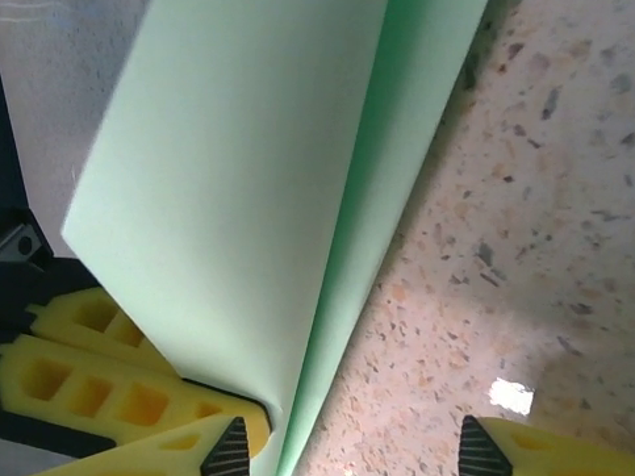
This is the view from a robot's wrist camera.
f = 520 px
[request] Tell me if the tabletop at (608, 128) is farther away than the surface at (459, 346). (Y/N)
[reply] N
[request] Work out how far the surface at (381, 391) is from the camera's viewpoint. Use meters.
[reply] roughly 0.127 m
[request] does the surface at (555, 157) exceed 0.06 m in distance from the camera
(Y/N)
[reply] Y
